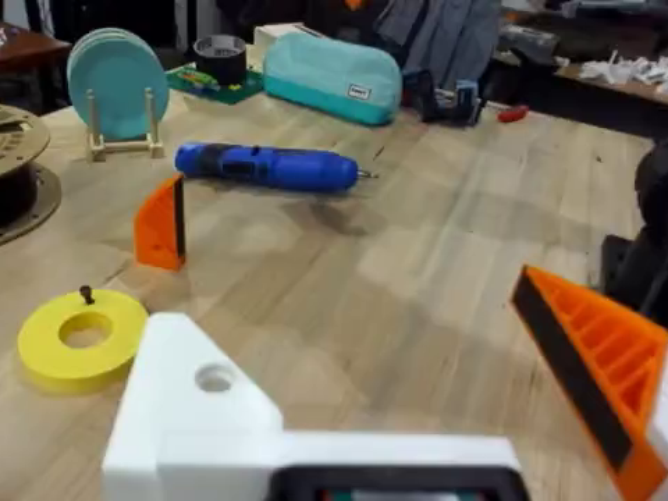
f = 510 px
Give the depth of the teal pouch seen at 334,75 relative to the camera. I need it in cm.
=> 75.9 cm.
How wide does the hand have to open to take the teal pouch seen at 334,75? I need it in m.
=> 0.102 m.
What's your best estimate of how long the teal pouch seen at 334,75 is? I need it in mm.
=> 225 mm.
